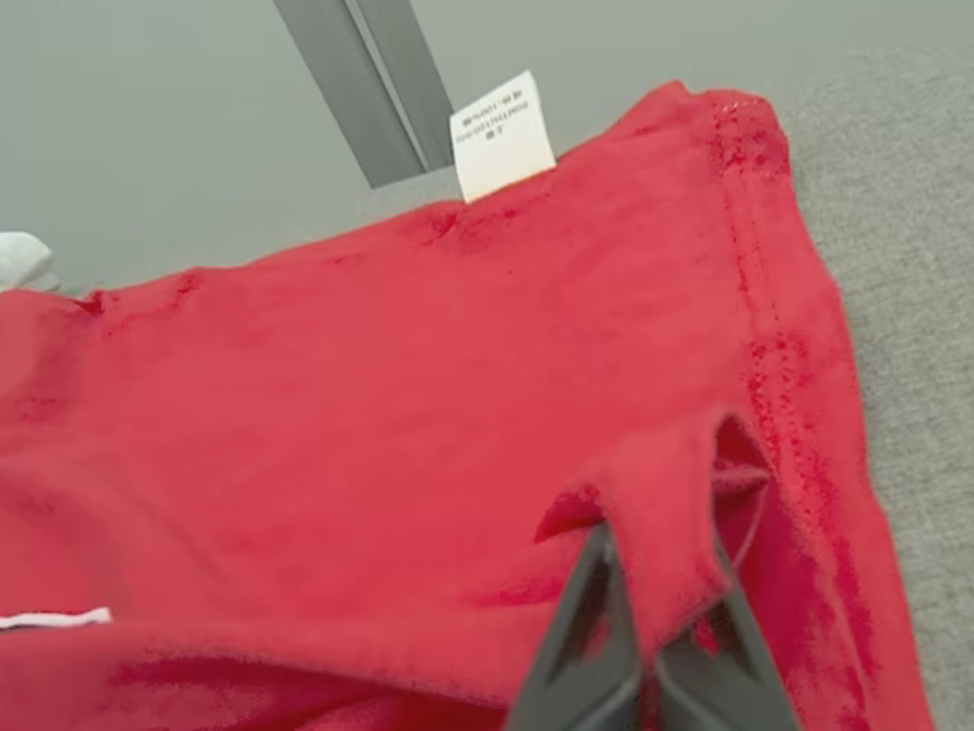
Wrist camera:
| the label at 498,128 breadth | 2.5cm |
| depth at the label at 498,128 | 23.7cm |
